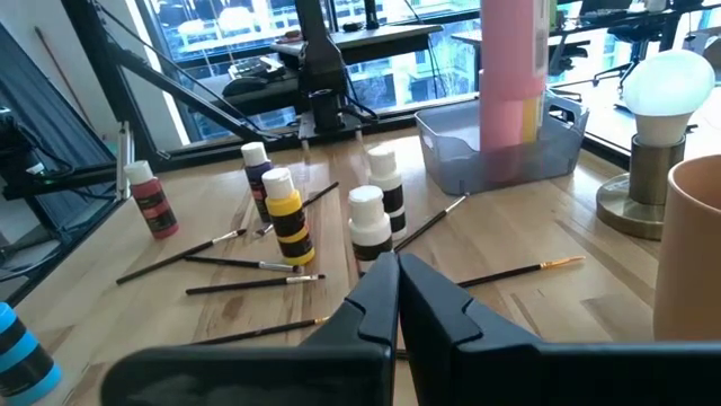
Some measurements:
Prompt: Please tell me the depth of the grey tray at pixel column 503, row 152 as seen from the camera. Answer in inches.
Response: 17.4

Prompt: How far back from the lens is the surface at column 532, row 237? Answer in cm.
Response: 36.9

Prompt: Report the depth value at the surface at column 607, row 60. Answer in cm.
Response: 320.5

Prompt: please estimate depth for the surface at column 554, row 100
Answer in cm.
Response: 51.0

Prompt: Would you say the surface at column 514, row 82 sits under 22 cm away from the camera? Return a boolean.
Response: false

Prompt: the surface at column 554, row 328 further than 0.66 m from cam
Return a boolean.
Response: false

